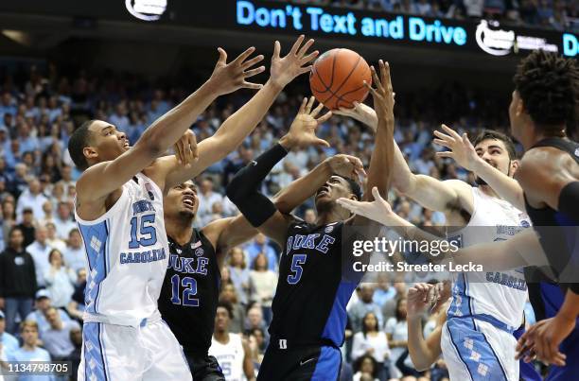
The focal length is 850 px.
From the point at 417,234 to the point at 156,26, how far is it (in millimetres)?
13207

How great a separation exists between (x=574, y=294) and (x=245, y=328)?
302 inches

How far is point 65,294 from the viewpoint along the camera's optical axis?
10992mm

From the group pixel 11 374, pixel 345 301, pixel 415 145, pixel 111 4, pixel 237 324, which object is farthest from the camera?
pixel 415 145

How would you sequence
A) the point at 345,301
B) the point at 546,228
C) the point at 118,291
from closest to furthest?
1. the point at 546,228
2. the point at 118,291
3. the point at 345,301

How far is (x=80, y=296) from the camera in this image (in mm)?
10828

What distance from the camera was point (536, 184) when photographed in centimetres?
362

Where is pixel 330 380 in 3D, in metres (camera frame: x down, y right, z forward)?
(1.18, 0.26, 5.26)

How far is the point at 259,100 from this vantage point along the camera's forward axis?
5.09m

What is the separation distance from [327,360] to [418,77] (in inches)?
692

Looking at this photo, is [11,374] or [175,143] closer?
[175,143]

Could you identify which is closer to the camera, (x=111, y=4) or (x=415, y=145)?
(x=111, y=4)

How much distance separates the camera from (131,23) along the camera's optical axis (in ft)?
53.5

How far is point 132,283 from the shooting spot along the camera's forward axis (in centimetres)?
460

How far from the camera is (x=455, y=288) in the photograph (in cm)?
581

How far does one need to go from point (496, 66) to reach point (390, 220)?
16.6 meters

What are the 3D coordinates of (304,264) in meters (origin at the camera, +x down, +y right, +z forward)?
(0.47, 0.09, 5.41)

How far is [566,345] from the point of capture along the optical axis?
12.9ft

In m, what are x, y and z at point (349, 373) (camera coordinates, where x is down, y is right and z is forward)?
(2.25, 0.74, 10.41)

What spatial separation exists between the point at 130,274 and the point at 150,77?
616 inches

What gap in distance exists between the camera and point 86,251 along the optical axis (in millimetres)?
4742

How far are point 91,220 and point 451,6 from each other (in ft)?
50.4

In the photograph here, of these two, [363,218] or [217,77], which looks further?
[363,218]
